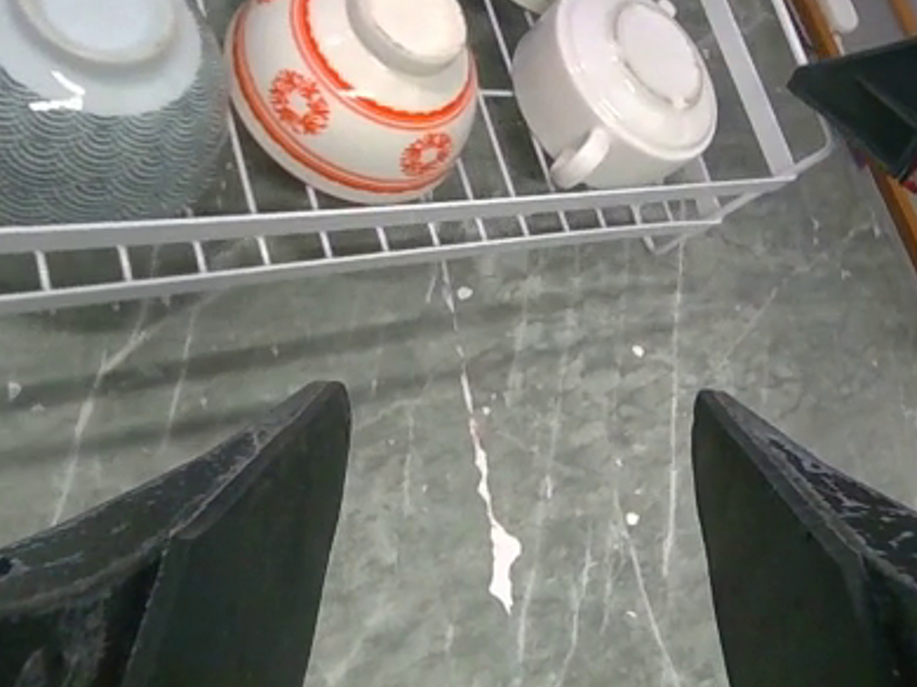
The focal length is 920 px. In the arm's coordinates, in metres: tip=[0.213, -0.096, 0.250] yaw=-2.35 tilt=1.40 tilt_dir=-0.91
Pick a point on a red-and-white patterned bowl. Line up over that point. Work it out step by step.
Red-and-white patterned bowl: at (351, 62)
Spot straight below the gripper: (137, 595)
Gap right in the picture ≈ 0.015 m
Gap up in the picture ≈ 0.176 m
Picture right, in the arm's axes = (cos(yaw), sin(yaw)) = (cos(-2.35), sin(-2.35)) = (-0.703, -0.711)
Picture up, in the arm's axes = (-sin(yaw), cos(yaw)) = (0.711, -0.703)
Move = gap right × picture right + gap up × picture up = 0.015 × (-0.703, -0.711) + 0.176 × (0.711, -0.703) = (0.115, -0.134) m
Goal = tip + move = (0.213, -0.096) + (0.115, -0.134) = (0.328, -0.230) m
Length of the move = √(0.115² + (-0.134)²) = 0.177 m
Lined up already (within 0.02 m)? 0.177 ≥ 0.02, so no
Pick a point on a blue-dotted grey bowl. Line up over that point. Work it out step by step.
Blue-dotted grey bowl: at (52, 85)
Spot straight below the gripper: (137, 595)
Gap right in the picture ≈ -0.076 m
Gap up in the picture ≈ 0.121 m
Picture right, in the arm's axes = (cos(yaw), sin(yaw)) = (cos(-2.35), sin(-2.35)) = (-0.703, -0.711)
Picture up, in the arm's axes = (-sin(yaw), cos(yaw)) = (0.711, -0.703)
Move = gap right × picture right + gap up × picture up = -0.076 × (-0.703, -0.711) + 0.121 × (0.711, -0.703) = (0.139, -0.031) m
Goal = tip + move = (0.213, -0.096) + (0.139, -0.031) = (0.352, -0.127) m
Length of the move = √(0.139² + (-0.031)²) = 0.142 m
Lined up already (within 0.02 m)? 0.142 ≥ 0.02, so no
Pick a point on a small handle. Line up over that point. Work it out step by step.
Small handle: at (570, 170)
Spot straight below the gripper: (137, 595)
Gap right in the picture ≈ 0.145 m
Gap up in the picture ≈ 0.202 m
Picture right, in the arm's axes = (cos(yaw), sin(yaw)) = (cos(-2.35), sin(-2.35)) = (-0.703, -0.711)
Picture up, in the arm's axes = (-sin(yaw), cos(yaw)) = (0.711, -0.703)
Move = gap right × picture right + gap up × picture up = 0.145 × (-0.703, -0.711) + 0.202 × (0.711, -0.703) = (0.042, -0.245) m
Goal = tip + move = (0.213, -0.096) + (0.042, -0.245) = (0.255, -0.341) m
Length of the move = √(0.042² + (-0.245)²) = 0.249 m
Lined up already (within 0.02 m)? 0.249 ≥ 0.02, so no
